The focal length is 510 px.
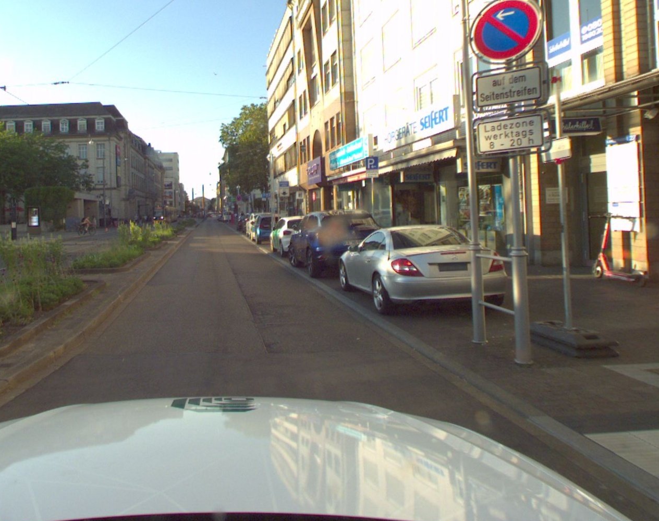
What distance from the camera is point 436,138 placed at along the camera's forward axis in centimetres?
1759

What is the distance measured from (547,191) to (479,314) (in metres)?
5.97

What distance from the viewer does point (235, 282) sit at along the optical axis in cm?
1187

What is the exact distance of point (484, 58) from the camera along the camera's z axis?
5.55 m

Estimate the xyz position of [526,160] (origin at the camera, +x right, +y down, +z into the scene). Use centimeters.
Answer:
(441, -237, 1322)

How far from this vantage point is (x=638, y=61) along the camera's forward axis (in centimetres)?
1009

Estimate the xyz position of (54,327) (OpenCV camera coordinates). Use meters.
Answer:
(-3.66, 0.92, 6.21)

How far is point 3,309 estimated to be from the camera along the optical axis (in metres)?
6.15

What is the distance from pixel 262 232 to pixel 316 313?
59.2 ft

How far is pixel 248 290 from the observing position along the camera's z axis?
10.6m

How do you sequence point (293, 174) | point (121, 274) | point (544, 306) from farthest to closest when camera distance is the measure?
point (293, 174) → point (121, 274) → point (544, 306)

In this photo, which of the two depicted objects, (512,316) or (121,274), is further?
(121,274)

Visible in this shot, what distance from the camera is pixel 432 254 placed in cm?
775

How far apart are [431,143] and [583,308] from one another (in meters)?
10.3

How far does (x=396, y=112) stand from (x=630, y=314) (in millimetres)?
14386

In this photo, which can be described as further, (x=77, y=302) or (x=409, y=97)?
(x=409, y=97)

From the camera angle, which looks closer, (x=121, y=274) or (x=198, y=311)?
(x=198, y=311)

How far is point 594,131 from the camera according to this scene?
10744 millimetres

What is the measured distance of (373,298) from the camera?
27.9ft

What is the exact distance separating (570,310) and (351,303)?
3.08m

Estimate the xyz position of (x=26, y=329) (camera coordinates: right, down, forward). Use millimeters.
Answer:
(-3708, 878, 5628)

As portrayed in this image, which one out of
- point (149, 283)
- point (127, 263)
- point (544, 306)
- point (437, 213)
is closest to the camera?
point (544, 306)

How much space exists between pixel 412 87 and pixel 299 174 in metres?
20.3
